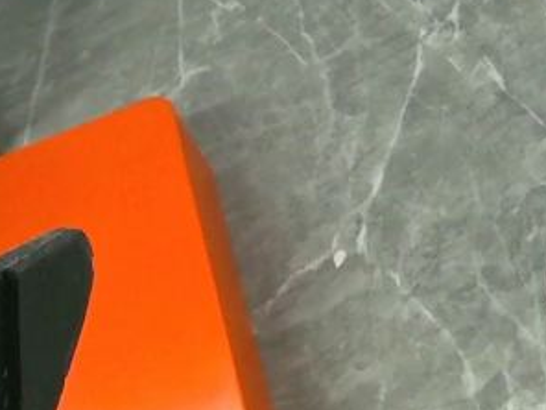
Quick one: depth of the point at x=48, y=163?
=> ~47.8 cm
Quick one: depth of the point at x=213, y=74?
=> ~57.9 cm
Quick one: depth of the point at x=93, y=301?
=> ~41.9 cm
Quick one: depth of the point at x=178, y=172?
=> ~44.9 cm
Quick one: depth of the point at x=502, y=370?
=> ~40.9 cm
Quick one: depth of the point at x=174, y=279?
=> ~41.2 cm
